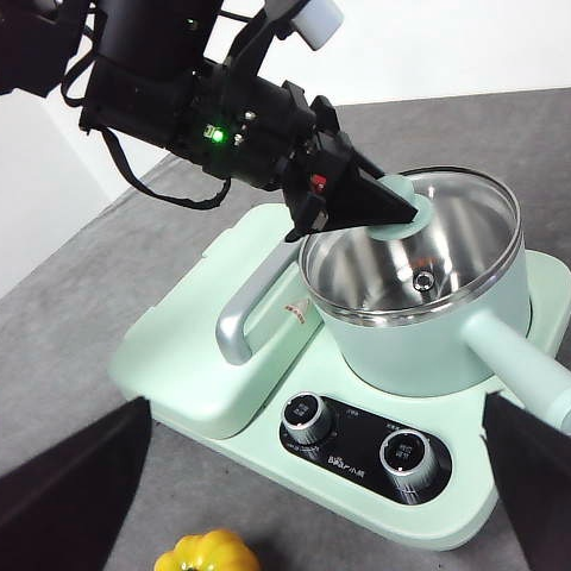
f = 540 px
Q: Which direction of camera yaw, left or right, would take the lid farther from the middle of the image? Format: JSON
A: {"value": "left"}
Q: Suppose you stand behind the camera facing the same way. Which shoulder, left or right, is the lid closer to? Format: JSON
A: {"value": "right"}
Q: Which way, right or left, would I slide the gripper in a photo edit to move it away from the yellow pumpkin? Format: JSON
A: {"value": "right"}
Q: A caption banner slides in from one edge of the photo. From which edge, bottom or top, must it come to cover the yellow pumpkin before the lid? Format: JSON
A: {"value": "bottom"}
